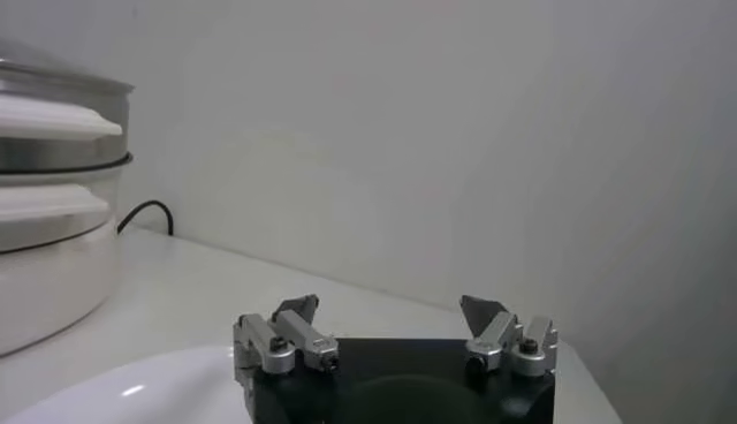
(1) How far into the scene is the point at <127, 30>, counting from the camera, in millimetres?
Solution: Looks like 565 millimetres.
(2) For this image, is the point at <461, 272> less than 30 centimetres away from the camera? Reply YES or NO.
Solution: NO
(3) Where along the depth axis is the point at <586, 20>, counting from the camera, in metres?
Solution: The camera is 0.444 metres from the point at <586, 20>.
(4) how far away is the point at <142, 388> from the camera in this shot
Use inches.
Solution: Looks like 10.5 inches.
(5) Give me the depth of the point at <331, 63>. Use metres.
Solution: 0.513 metres or so.
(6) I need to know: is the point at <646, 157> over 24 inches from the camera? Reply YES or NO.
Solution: NO
